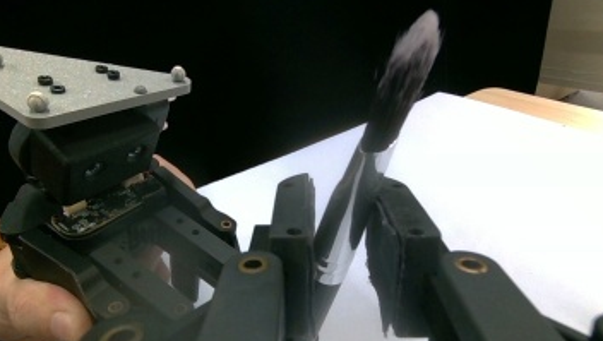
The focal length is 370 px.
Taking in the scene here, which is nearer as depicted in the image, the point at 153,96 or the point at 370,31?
the point at 153,96

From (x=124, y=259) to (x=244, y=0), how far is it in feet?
2.264

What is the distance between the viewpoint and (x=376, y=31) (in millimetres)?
871

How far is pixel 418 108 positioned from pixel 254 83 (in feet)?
1.263

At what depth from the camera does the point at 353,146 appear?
1.552 feet

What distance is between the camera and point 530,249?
0.270m

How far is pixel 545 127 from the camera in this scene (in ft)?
1.339

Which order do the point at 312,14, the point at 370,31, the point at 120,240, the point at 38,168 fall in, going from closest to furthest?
the point at 38,168 < the point at 120,240 < the point at 312,14 < the point at 370,31

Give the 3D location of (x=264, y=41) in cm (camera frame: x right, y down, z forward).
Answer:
(-7.5, -26.3, 77.1)

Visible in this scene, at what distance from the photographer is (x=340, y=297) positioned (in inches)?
10.68

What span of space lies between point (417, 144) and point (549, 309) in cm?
24.3

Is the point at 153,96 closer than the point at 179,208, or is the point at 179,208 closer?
the point at 153,96

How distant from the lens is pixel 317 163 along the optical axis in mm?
456

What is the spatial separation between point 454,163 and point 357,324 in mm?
217

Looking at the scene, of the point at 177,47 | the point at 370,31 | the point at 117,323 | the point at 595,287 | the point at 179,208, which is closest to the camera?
the point at 117,323

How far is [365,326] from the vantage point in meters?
0.246

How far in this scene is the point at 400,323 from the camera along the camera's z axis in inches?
3.02

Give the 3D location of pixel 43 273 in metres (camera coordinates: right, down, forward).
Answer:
(-0.099, 0.040, 0.142)

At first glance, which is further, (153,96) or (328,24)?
(328,24)

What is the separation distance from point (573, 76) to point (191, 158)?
4.659 ft

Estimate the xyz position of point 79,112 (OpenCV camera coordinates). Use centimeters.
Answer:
(-7.1, -1.9, 12.0)

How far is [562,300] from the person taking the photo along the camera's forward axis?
23.0cm

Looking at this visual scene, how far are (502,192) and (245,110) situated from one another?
57.6 centimetres
